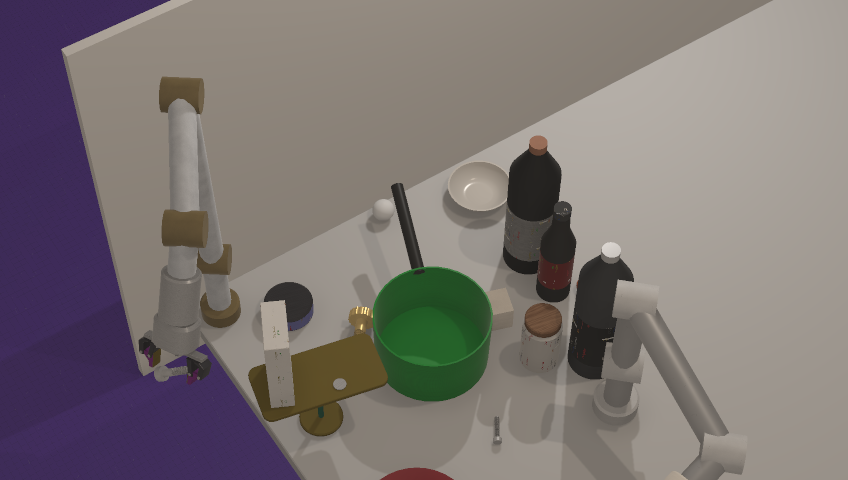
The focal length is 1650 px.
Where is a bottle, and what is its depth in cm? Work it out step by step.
Location: (530, 205)
Edges: (507, 202), (553, 206)
Apparent span = √((553 − 507)² + (206 − 202)²) = 46 px
Physical span ≈ 7.8 cm
Distance = focal length × physical span ÷ apparent span = 1650 × 7.8 ÷ 46 = 279.8 cm
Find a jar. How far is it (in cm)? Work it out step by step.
Location: (541, 338)
Edges: (521, 335), (560, 340)
Apparent span = √((560 − 521)² + (340 − 335)²) = 39 px
Physical span ≈ 6.6 cm
Distance = focal length × physical span ÷ apparent span = 1650 × 6.6 ÷ 39 = 279.2 cm
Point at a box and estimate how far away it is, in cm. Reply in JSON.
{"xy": [277, 353], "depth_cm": 247.3}
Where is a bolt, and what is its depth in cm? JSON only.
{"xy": [165, 373], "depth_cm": 240.5}
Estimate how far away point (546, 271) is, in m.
2.818
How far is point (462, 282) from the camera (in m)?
2.791
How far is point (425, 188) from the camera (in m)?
3.033
